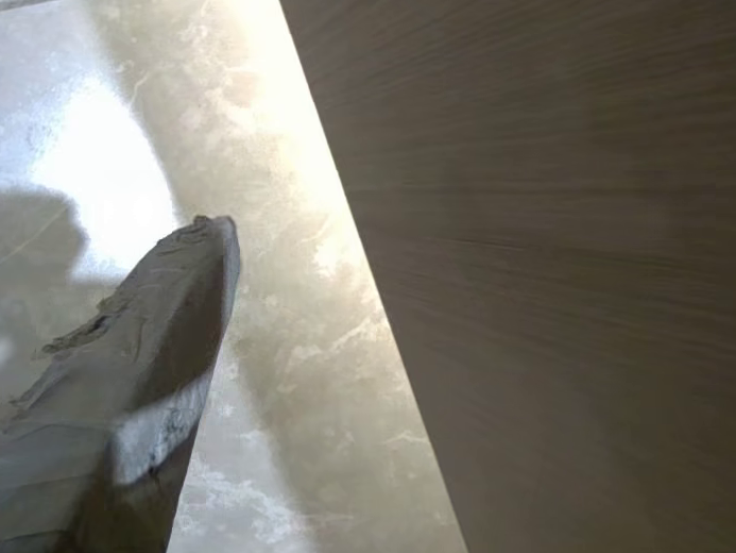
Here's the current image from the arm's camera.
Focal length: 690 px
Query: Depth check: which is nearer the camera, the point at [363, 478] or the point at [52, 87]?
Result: the point at [52, 87]
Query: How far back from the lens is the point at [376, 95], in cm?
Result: 26.7cm
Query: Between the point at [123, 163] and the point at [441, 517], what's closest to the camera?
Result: the point at [123, 163]
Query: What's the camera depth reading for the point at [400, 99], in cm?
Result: 25.0cm
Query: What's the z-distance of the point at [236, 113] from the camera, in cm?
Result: 54.9cm
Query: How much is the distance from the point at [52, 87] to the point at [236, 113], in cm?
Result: 12.7cm
